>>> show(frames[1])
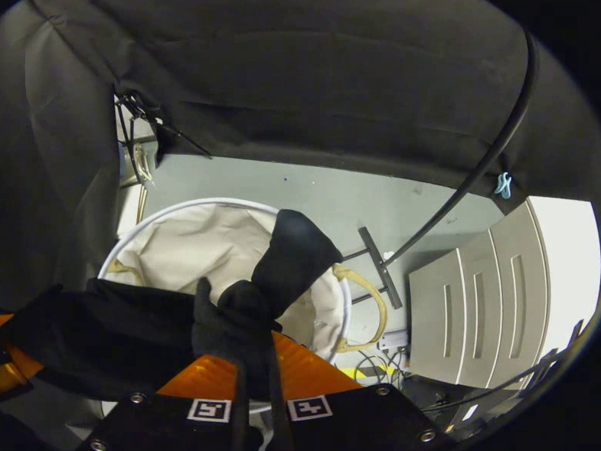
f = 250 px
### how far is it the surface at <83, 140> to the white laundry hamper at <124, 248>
0.666m

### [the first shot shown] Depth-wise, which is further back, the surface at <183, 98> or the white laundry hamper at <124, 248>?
The surface at <183, 98>

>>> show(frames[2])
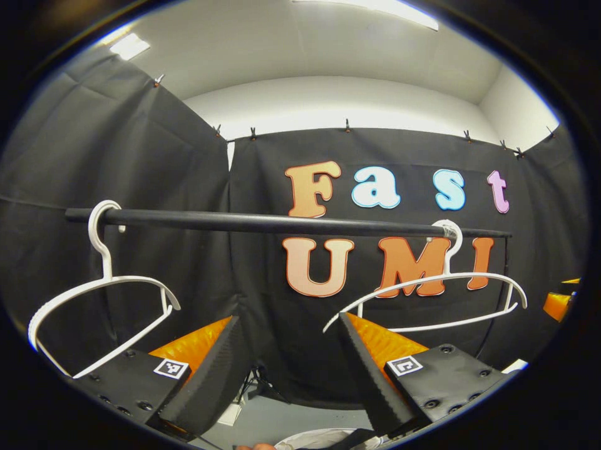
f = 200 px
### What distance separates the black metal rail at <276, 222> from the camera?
0.209m

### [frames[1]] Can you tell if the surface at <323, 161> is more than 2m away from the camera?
No

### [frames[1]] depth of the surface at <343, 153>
0.979m

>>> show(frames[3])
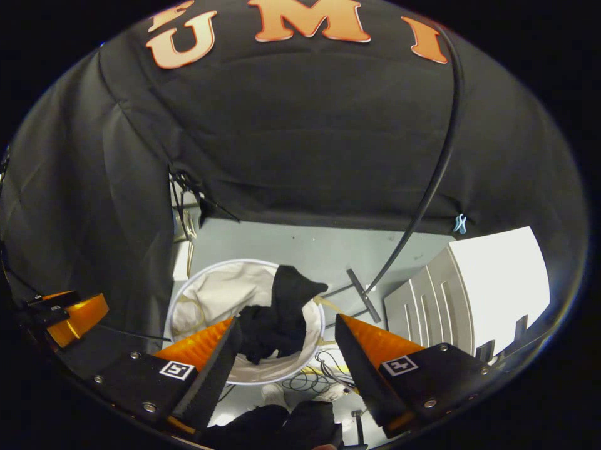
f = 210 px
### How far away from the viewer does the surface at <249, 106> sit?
0.635m

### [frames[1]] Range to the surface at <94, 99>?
0.536m

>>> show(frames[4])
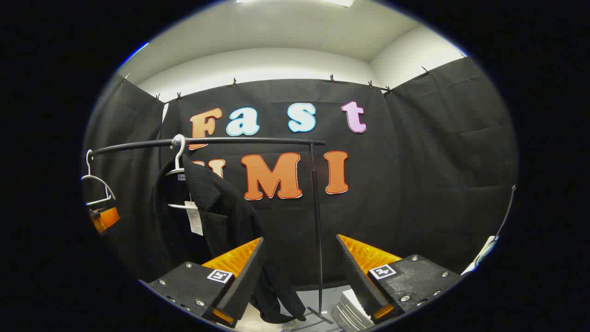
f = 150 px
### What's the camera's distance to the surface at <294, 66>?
1.105m

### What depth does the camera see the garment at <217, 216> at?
0.191m

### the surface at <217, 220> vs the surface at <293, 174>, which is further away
The surface at <293, 174>

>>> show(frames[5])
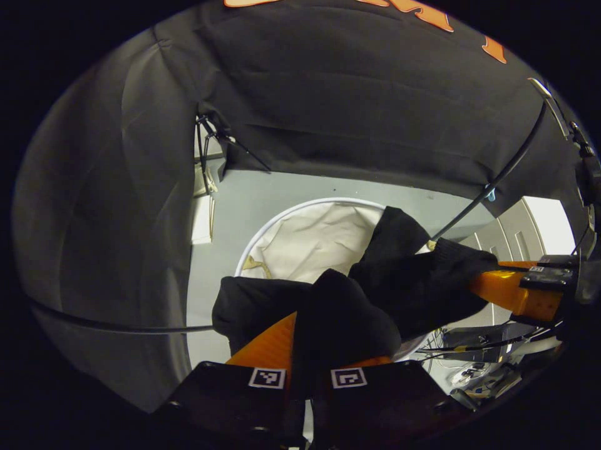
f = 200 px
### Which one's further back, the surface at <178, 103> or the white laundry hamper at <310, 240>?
The surface at <178, 103>

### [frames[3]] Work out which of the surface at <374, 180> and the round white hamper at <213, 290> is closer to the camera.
The round white hamper at <213, 290>

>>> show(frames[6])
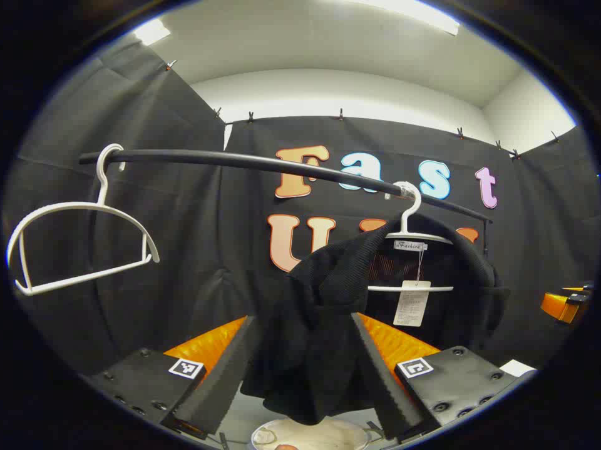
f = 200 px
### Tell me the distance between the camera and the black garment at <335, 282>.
0.275m

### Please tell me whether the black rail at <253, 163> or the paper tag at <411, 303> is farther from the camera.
The paper tag

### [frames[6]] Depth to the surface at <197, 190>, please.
0.948m

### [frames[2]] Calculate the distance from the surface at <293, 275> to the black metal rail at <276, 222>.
0.863m

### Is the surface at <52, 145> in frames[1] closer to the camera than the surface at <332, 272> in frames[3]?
Yes

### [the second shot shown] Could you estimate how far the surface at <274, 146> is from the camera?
1.214m

